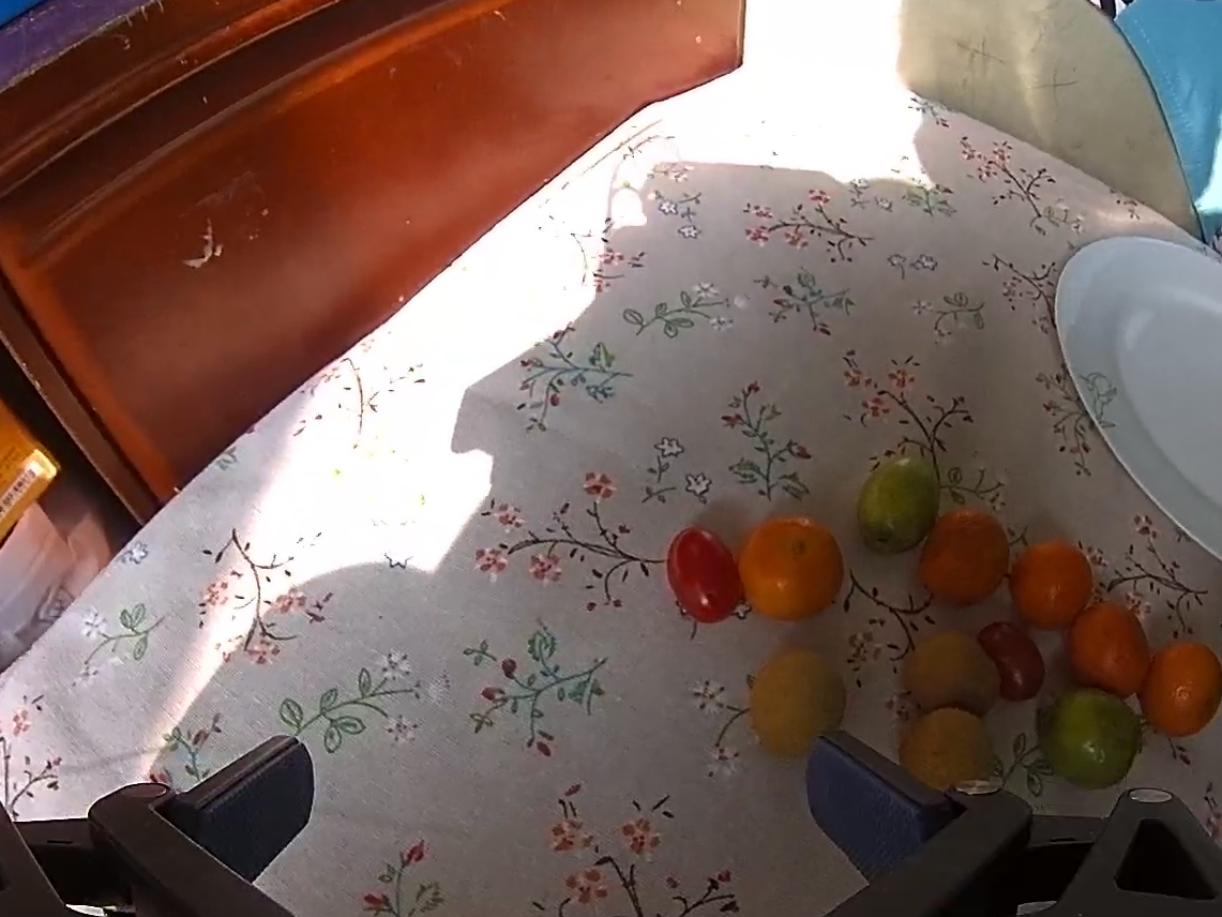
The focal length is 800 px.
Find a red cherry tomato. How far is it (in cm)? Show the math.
Location: (700, 567)
Endpoints: (687, 528), (718, 620)
Apparent size = sqrt((718 - 687)**2 + (620 - 528)**2) = 97 px
Real size ~ 3.0 cm
Depth = focal length * real size / apparent size = 800 * 3.0 / 97 = 24.7 cm
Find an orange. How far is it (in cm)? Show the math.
Location: (789, 561)
Endpoints: (778, 517), (805, 617)
Apparent size = sqrt((805 - 778)**2 + (617 - 517)**2) = 104 px
Real size ~ 3.1 cm
Depth = focal length * real size / apparent size = 800 * 3.1 / 104 = 23.8 cm
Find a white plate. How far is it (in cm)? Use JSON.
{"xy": [1206, 388], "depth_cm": 27.6}
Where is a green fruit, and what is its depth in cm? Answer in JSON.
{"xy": [903, 494], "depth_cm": 24.1}
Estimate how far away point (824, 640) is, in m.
0.240
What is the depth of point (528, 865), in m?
0.208
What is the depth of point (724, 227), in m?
0.345
